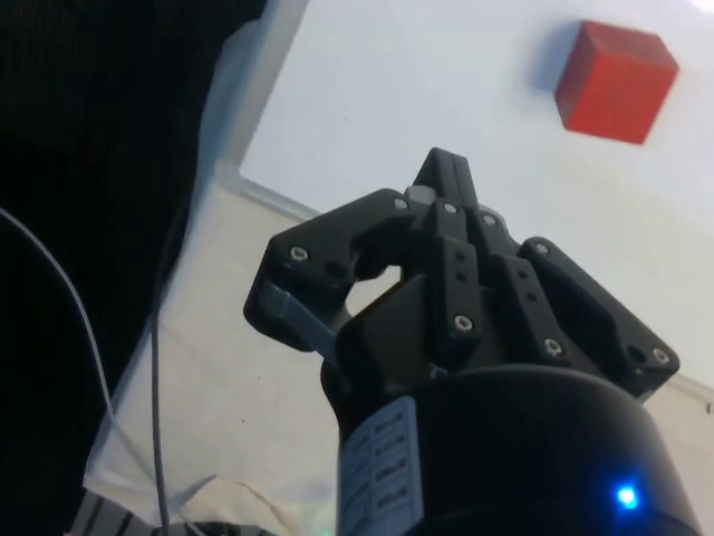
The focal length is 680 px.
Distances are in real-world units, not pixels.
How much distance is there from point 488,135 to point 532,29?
0.252ft

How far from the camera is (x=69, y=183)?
1.390 m

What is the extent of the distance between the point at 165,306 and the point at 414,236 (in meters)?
0.480

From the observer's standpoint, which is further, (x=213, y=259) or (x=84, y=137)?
(x=84, y=137)

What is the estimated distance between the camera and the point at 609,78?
0.383m

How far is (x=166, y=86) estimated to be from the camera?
4.096 ft

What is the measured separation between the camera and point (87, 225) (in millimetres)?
1449

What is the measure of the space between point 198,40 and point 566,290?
1150 mm

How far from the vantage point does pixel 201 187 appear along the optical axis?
549mm

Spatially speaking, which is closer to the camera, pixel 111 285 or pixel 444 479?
pixel 444 479

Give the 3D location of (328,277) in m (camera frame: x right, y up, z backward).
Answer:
(-0.007, 0.001, -0.151)

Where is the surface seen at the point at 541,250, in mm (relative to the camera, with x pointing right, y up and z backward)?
(50, 8, -186)

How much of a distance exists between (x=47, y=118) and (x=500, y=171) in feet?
3.581

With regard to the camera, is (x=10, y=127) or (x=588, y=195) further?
(x=10, y=127)

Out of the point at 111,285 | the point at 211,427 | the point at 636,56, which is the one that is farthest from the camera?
the point at 111,285

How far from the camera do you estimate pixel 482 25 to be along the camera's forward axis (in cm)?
43.0

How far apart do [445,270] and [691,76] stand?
1.214ft

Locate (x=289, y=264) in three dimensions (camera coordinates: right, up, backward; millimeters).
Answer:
(-16, 4, -151)

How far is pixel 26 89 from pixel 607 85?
1192mm

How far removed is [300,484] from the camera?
788 millimetres

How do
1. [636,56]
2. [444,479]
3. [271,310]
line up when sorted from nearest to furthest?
1. [444,479]
2. [271,310]
3. [636,56]

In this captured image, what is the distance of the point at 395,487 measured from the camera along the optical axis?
0.107 m

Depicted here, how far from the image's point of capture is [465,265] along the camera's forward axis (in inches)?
6.28
